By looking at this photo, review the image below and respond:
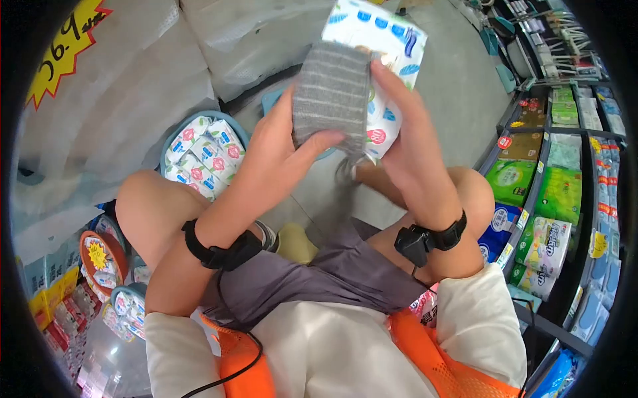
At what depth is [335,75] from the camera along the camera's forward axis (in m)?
0.164

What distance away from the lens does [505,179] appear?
734mm

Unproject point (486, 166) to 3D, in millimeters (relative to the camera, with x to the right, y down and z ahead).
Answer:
(967, -186, 902)

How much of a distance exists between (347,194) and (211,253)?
60.9 cm

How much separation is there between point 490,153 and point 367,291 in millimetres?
1188

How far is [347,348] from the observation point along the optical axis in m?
0.191

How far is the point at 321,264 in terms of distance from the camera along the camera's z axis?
48.9 centimetres

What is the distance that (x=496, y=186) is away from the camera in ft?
2.462

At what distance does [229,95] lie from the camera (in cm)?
48.8

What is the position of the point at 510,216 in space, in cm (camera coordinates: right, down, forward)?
(80.4, 7.7, 59.0)

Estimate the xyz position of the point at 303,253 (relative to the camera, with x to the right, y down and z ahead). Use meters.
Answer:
(-0.054, 0.163, 0.588)

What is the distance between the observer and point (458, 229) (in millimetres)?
218

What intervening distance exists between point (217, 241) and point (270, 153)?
116mm

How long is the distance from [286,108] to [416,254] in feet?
0.759

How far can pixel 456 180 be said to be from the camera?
11.70 inches

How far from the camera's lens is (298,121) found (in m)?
0.187
